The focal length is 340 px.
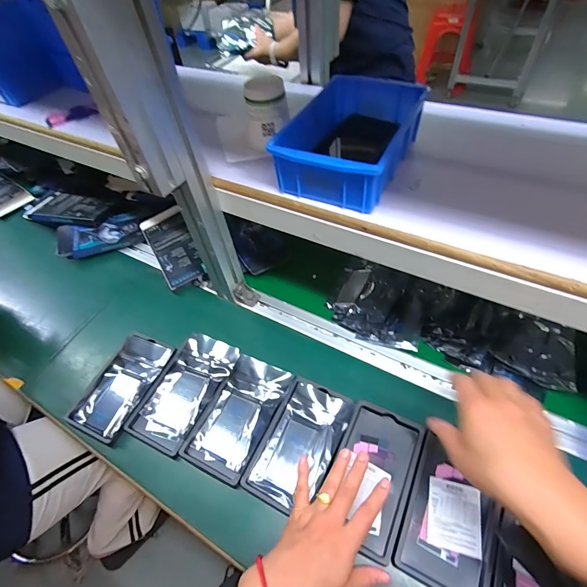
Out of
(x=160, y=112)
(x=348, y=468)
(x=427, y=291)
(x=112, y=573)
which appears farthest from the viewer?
(x=112, y=573)

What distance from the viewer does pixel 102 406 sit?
51.2cm

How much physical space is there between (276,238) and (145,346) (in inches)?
11.59

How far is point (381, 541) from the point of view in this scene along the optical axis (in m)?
0.389

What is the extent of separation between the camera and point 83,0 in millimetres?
269

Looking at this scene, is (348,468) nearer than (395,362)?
Yes

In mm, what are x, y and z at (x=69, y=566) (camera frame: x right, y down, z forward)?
(-618, 754, 951)

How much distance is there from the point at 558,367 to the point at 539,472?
277 mm

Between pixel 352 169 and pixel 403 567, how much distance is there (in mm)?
423

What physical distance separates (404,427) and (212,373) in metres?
0.284

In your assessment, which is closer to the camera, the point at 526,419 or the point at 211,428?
the point at 526,419

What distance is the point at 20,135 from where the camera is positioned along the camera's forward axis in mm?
721

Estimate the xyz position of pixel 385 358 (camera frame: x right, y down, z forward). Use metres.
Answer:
(0.142, 0.101, 0.533)

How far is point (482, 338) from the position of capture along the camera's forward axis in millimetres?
484

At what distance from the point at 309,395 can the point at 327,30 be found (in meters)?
0.585

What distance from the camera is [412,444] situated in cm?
44.0

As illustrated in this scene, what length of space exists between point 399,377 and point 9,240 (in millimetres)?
898

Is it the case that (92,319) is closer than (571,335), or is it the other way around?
(571,335)

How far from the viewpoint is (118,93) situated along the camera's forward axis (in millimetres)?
316

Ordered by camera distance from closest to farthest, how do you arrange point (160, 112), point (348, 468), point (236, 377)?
point (160, 112) < point (348, 468) < point (236, 377)

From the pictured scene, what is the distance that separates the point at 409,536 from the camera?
15.19 inches

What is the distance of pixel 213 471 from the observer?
44.6 centimetres

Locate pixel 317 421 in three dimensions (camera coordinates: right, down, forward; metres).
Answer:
(0.033, 0.175, 0.472)
